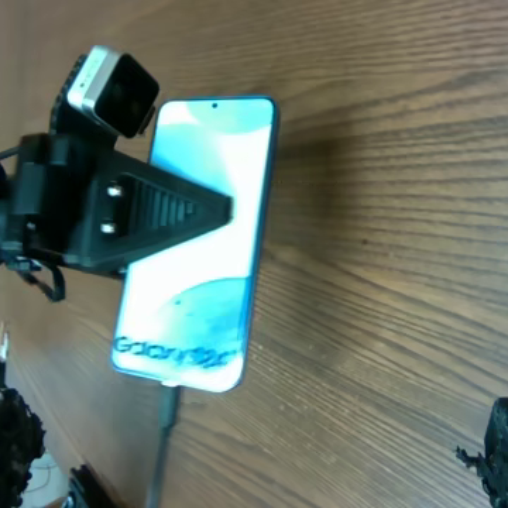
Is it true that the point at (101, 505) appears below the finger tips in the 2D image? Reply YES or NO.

YES

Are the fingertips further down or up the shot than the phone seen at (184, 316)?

down

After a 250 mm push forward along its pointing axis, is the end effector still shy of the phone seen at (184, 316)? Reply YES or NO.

NO

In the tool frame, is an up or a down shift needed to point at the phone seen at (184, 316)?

down

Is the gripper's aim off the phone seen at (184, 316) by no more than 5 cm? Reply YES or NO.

NO

